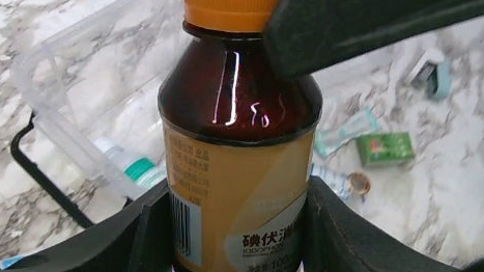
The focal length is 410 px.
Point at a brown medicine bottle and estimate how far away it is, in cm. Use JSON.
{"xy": [239, 124], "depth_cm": 9.6}
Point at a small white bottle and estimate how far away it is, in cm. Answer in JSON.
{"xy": [136, 166], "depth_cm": 35.3}
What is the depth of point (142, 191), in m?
0.271
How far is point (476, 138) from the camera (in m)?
0.498
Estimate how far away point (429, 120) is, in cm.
49.9
